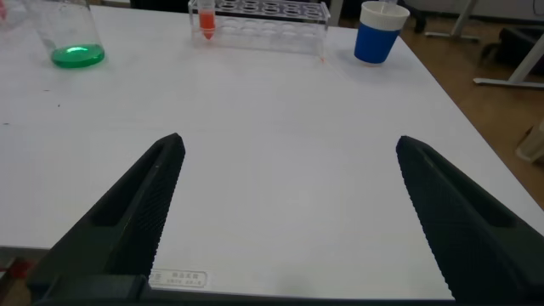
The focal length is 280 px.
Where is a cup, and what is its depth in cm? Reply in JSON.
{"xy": [380, 25], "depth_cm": 44.3}
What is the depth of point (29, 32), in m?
0.490
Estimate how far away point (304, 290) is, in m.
0.212
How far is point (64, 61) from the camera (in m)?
0.401
